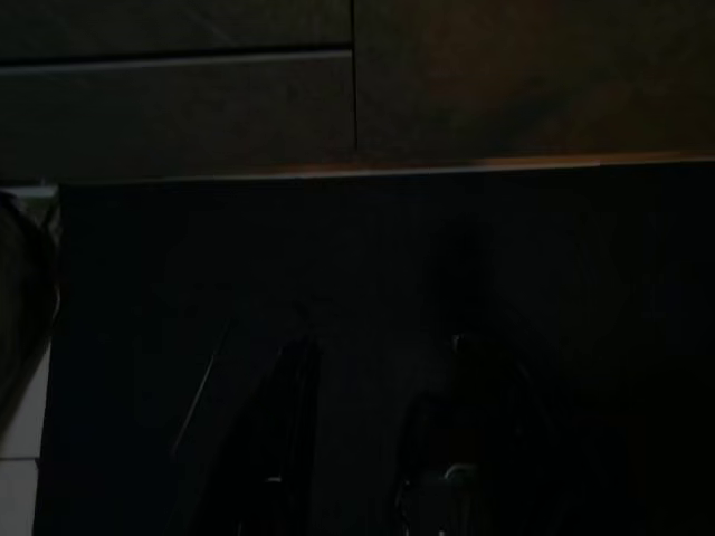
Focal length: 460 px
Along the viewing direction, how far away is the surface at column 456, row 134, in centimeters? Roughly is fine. 54
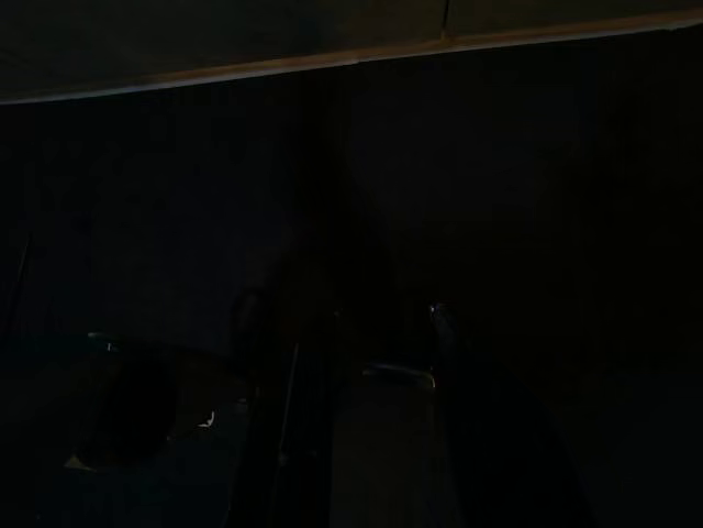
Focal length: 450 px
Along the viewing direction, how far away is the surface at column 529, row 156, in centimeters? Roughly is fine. 64
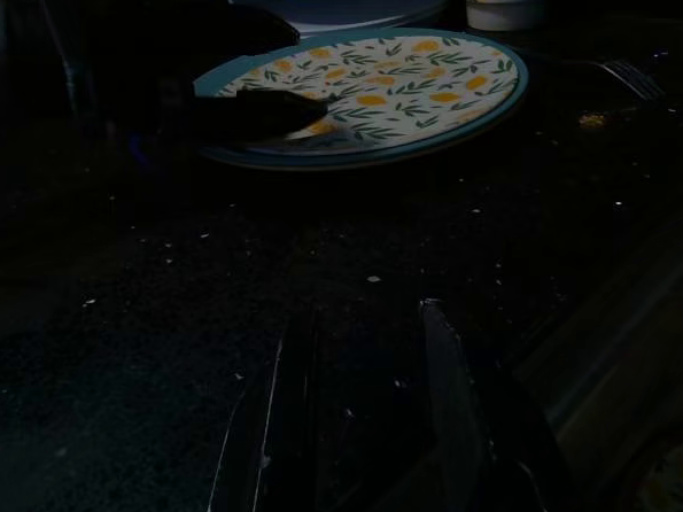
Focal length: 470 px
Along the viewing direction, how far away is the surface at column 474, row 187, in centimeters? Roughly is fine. 22
